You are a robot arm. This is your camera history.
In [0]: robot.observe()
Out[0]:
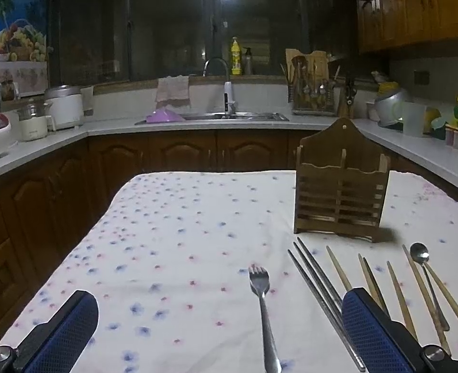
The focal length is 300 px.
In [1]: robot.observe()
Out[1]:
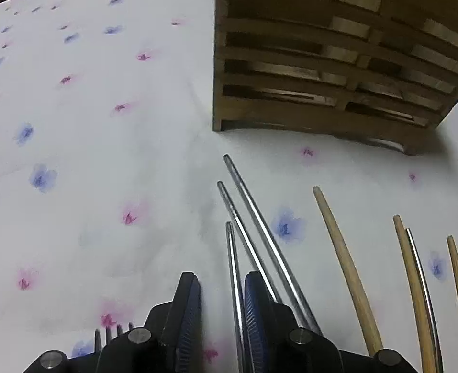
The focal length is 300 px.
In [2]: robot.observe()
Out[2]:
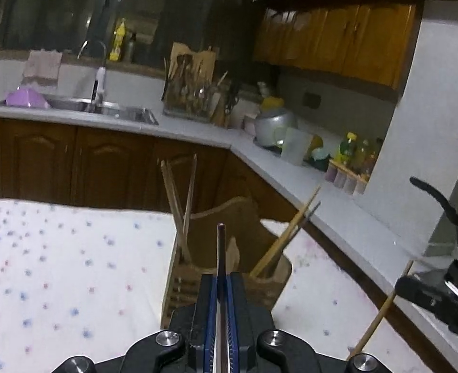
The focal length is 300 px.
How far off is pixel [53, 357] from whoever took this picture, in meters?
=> 0.26
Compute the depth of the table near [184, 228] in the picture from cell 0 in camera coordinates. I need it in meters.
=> 0.49
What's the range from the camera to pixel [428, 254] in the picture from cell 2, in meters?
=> 0.78
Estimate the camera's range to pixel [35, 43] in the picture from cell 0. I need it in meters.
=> 1.73
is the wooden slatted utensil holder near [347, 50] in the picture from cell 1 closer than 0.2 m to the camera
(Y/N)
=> Y
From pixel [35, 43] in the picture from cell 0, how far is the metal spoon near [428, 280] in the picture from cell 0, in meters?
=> 2.58
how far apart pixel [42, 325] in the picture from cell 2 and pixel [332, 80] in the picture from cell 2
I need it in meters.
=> 1.73
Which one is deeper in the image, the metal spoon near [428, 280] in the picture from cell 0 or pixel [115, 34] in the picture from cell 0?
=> pixel [115, 34] in the picture from cell 0
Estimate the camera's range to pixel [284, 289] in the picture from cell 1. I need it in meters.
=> 0.13
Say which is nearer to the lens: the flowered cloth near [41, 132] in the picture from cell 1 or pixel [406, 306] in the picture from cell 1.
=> pixel [406, 306] in the picture from cell 1
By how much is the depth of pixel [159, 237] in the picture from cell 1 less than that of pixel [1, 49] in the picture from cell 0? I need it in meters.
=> 1.24
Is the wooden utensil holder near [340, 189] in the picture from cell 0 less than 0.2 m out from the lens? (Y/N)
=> N
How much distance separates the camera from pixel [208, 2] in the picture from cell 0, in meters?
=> 1.87
